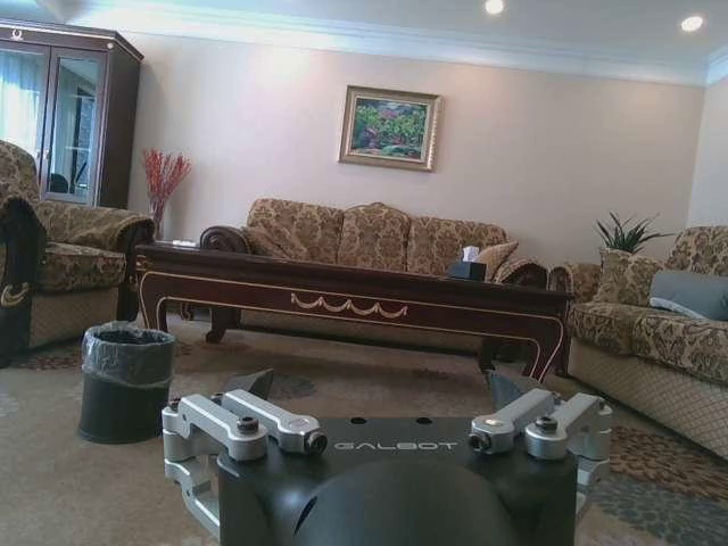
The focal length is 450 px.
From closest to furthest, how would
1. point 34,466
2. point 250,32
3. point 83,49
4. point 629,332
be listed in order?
point 34,466, point 629,332, point 83,49, point 250,32

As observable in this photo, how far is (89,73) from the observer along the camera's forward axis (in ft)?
11.458

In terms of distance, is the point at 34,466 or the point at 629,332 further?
the point at 629,332

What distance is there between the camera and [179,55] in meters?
3.865

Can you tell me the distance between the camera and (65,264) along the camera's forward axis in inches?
72.94

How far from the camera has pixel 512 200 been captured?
3.797 metres

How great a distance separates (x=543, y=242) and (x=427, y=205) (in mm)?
1041

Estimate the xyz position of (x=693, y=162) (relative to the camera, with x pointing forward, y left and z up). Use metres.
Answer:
(3.740, -2.849, 0.975)

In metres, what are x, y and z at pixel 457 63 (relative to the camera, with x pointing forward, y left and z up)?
(3.788, -0.855, 1.830)

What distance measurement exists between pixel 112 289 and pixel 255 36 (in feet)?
8.732

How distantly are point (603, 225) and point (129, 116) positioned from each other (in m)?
4.153

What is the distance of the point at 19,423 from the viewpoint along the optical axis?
1213mm

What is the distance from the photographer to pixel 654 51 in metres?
3.648

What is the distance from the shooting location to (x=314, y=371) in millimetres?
2124

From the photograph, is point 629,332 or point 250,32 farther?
point 250,32

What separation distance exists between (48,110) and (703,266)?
4.607m

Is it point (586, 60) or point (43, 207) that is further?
point (586, 60)

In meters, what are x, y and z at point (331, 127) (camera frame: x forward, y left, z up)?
(3.839, 0.227, 1.284)

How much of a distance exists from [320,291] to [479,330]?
2.105 ft

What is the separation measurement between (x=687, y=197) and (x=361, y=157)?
280.1 centimetres

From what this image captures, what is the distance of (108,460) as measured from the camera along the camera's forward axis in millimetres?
1067

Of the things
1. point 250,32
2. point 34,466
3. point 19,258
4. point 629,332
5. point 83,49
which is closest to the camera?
point 34,466

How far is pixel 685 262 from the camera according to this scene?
2.495 meters
